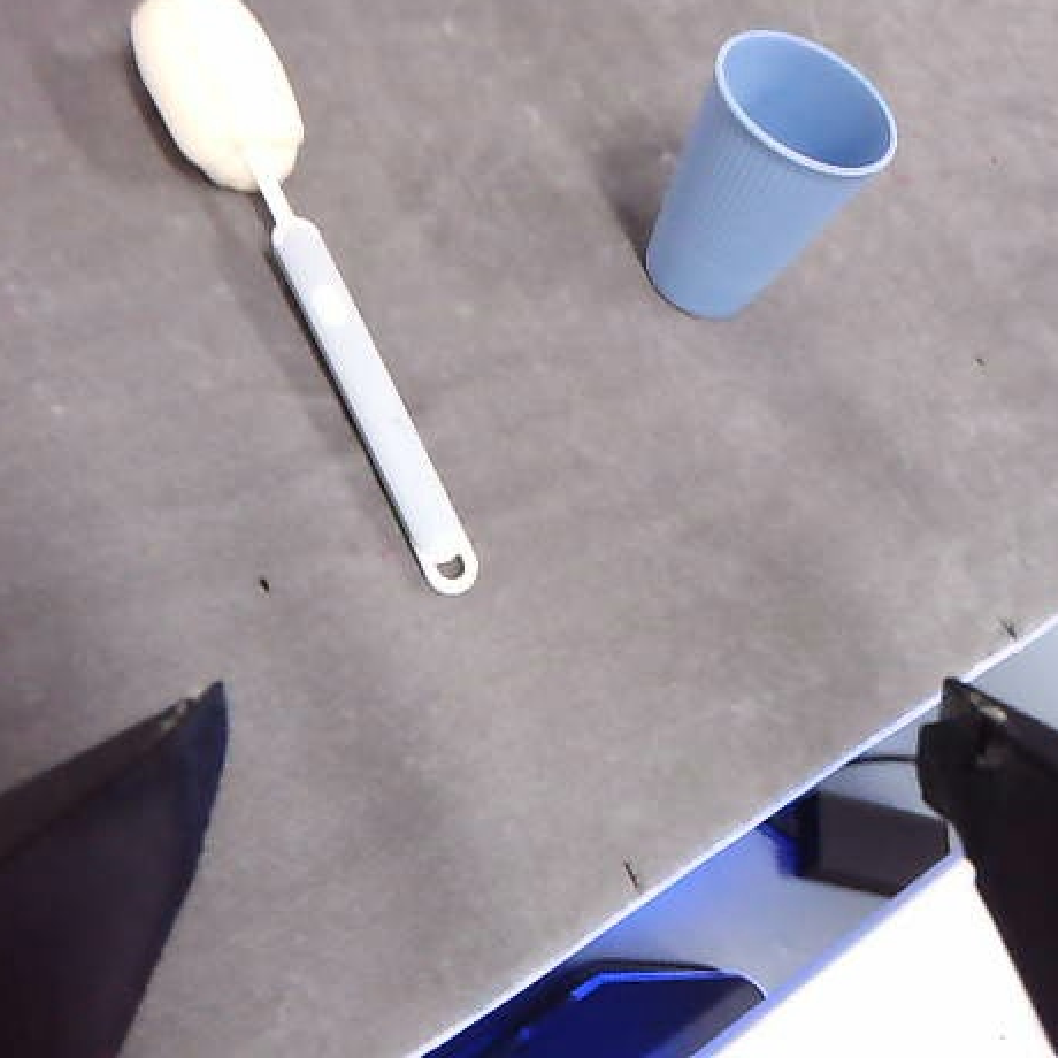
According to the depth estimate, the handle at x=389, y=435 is 0.386 meters from the camera.
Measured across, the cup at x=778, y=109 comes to 0.070 meters.
